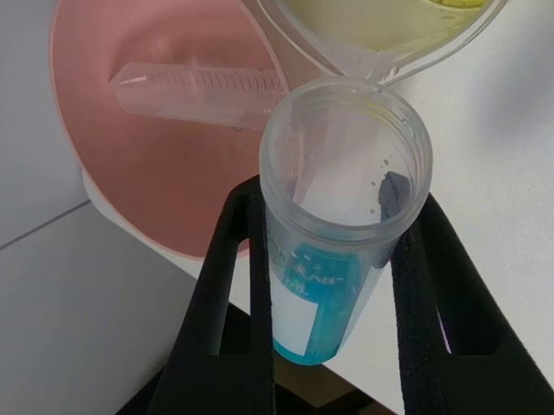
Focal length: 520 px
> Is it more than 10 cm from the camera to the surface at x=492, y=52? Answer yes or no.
yes
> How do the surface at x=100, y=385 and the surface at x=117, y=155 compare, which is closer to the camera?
the surface at x=117, y=155
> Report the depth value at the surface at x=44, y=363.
50.1 cm
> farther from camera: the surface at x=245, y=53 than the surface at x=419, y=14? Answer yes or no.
yes
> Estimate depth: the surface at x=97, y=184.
29.0 cm
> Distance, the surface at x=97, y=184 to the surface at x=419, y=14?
18.8 cm
